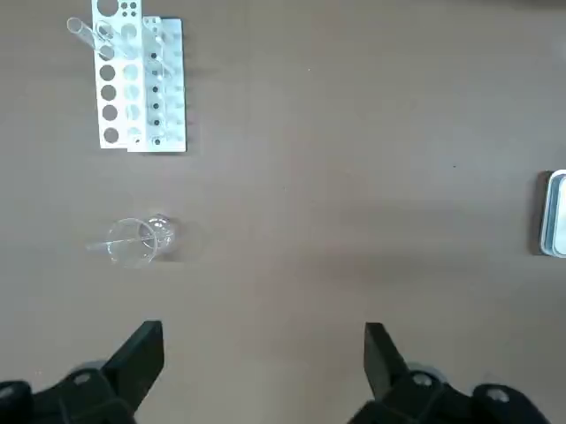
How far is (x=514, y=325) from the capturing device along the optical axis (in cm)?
62.8

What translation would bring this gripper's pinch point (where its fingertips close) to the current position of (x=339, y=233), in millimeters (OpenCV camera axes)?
(106, -21, 456)

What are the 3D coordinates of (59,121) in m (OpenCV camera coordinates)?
(-0.393, -0.167, 0.595)

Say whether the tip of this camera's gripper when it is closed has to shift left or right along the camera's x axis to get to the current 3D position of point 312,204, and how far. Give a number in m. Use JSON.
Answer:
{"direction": "right", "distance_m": 0.058}

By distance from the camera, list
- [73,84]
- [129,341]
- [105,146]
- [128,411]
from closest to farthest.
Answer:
[128,411], [129,341], [105,146], [73,84]

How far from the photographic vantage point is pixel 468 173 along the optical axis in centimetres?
60.0

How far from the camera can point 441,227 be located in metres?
0.610

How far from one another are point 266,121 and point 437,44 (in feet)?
1.041

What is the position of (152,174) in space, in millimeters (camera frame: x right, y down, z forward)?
(-233, -75, 604)

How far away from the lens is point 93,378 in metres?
0.097

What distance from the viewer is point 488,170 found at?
0.599m

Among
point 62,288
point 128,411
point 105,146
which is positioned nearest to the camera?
point 128,411

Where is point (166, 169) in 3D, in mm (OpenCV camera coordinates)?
(-207, -84, 602)

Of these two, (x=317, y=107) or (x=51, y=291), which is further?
(x=51, y=291)

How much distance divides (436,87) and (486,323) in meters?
0.436

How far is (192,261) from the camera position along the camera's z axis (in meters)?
0.620

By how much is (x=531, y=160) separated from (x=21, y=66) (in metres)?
0.899

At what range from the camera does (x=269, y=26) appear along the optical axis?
1.888ft

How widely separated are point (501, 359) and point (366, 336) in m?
0.663

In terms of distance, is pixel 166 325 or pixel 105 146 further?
pixel 166 325

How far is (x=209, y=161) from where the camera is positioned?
1.969 feet

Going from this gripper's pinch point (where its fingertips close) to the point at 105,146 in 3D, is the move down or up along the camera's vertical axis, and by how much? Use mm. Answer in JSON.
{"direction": "up", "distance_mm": 155}

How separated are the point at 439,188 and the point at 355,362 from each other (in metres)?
0.354

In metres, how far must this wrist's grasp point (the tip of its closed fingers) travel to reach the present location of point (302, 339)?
0.511

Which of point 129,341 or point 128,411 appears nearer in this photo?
point 128,411

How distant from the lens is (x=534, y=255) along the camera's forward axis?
61.4 centimetres
